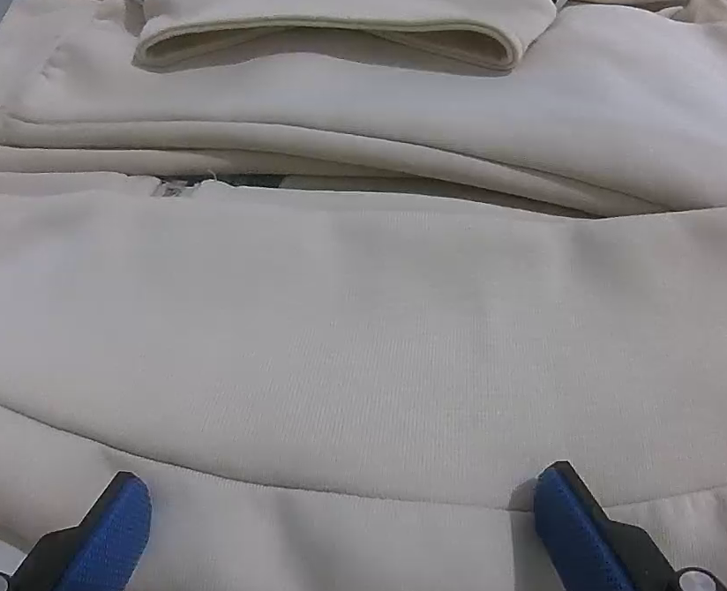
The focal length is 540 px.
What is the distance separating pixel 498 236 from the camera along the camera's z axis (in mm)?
158

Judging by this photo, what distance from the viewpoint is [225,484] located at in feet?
0.387

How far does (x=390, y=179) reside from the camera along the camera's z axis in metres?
0.183

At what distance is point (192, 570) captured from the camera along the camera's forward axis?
0.352 feet

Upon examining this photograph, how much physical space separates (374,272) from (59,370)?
0.094 meters

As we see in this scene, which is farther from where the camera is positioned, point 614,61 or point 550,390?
point 614,61

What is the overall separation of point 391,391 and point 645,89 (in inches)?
6.40

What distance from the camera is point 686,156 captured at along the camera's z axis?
0.158 m

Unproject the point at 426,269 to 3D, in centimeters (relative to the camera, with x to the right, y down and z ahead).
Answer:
(1.8, -0.7, 15.3)

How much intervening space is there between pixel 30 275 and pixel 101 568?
0.387 feet

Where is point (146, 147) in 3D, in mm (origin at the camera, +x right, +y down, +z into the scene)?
(-84, -59, 198)

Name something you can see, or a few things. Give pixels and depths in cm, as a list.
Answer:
- large cream jacket (344, 298): 14.9 cm

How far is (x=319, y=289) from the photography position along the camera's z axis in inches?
5.97

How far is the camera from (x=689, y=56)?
0.699ft

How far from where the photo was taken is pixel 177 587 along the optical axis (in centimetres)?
10.7

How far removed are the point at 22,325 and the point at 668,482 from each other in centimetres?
18.7

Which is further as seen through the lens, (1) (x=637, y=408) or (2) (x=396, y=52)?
(2) (x=396, y=52)

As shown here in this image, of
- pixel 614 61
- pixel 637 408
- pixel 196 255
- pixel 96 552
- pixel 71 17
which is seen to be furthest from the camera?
pixel 71 17
